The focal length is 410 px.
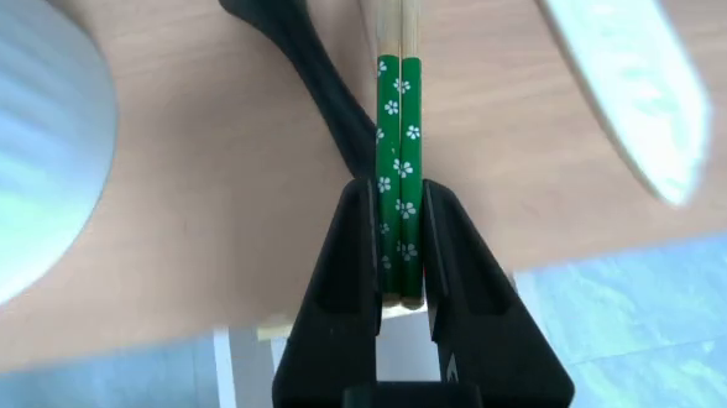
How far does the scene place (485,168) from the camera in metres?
0.195

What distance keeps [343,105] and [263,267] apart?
85 millimetres

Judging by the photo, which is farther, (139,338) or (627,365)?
(627,365)

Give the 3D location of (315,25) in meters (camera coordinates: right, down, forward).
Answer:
(-0.027, -0.102, 0.229)

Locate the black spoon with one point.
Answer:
[298,66]

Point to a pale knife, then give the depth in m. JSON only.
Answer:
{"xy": [617, 85], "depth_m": 0.189}

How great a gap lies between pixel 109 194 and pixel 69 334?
6.9cm

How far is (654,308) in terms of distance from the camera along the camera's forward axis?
817mm

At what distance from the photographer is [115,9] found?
0.729ft

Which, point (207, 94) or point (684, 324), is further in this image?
point (684, 324)

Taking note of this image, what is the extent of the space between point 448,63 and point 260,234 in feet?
0.436

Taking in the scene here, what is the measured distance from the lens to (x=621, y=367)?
0.800 m

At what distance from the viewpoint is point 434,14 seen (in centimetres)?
22.7

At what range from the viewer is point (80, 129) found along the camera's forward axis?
0.610 ft

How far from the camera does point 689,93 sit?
0.621 ft

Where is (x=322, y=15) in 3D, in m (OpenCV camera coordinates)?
(-0.024, -0.108, 0.231)

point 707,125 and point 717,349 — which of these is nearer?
point 707,125

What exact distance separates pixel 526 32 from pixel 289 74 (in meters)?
0.128

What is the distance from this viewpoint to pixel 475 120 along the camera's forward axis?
0.204 meters
